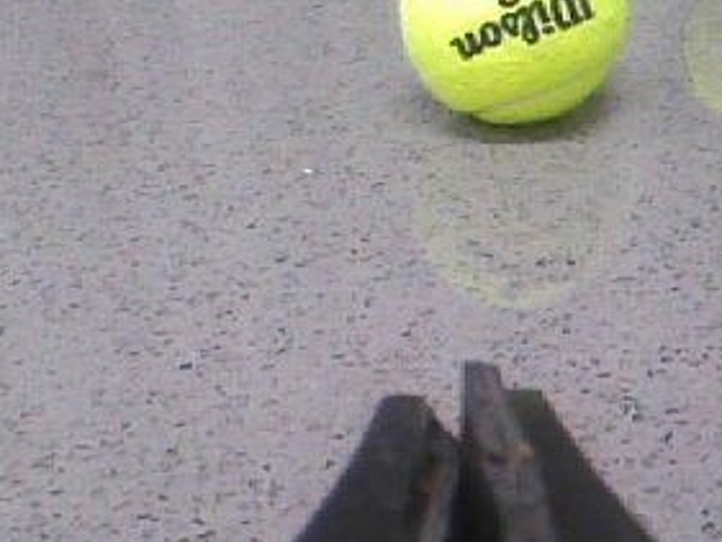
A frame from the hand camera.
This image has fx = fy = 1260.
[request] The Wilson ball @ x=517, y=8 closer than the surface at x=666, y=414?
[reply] No.
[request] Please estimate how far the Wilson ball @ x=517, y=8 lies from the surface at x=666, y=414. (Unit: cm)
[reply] 14.3
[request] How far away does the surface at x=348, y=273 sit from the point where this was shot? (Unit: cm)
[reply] 31.4
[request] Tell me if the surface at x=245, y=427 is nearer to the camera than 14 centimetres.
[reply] No.
